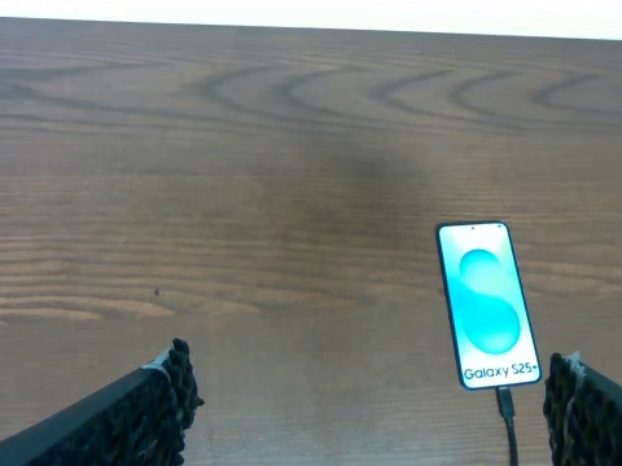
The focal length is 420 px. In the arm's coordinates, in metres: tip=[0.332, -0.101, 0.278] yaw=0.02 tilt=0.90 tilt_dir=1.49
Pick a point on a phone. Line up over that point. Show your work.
Phone: pixel (496, 356)
Where the gripper would land: (329, 414)
Error right in the picture ≈ 0.147 m
Error up in the picture ≈ 0.049 m
Picture right, in the arm's axes = (cos(yaw), sin(yaw)) = (cos(0.02), sin(0.02)) = (1.000, 0.020)
Picture up, in the arm's axes = (-sin(yaw), cos(yaw)) = (-0.020, 1.000)
Move = error right · picture right + error up · picture up = 0.147 · (1.000, 0.020) + 0.049 · (-0.020, 1.000) = (0.146, 0.052) m
New position = tip + move = (0.332, -0.101) + (0.146, 0.052) = (0.478, -0.049) m
Distance to move = √(0.146² + 0.052²) = 0.155 m
Lined up before the move (within 0.02 m)? 0.155 ≥ 0.02, so no
